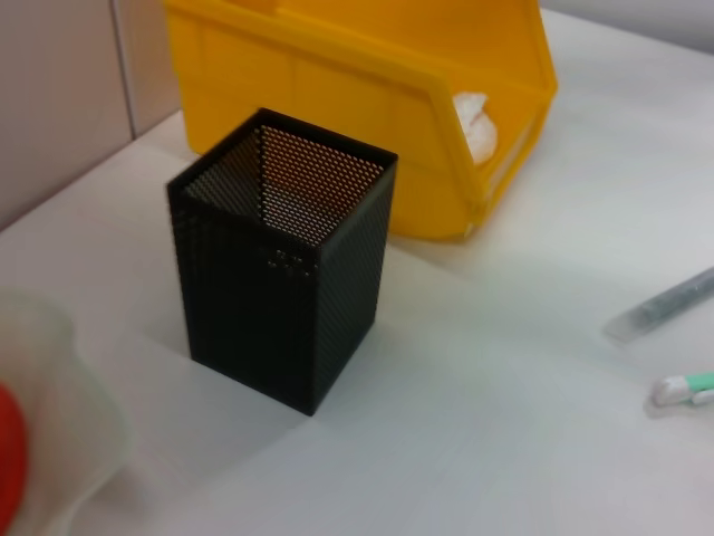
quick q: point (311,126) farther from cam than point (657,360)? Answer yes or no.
No.
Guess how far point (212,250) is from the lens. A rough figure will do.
0.27 meters.
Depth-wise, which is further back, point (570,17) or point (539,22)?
Point (570,17).
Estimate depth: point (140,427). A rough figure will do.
0.31 meters.
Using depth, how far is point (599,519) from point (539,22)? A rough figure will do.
0.29 meters.
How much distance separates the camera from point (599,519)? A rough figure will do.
0.29 meters.
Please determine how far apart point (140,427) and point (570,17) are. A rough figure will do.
0.55 meters.
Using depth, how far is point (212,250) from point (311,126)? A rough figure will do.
0.07 meters.
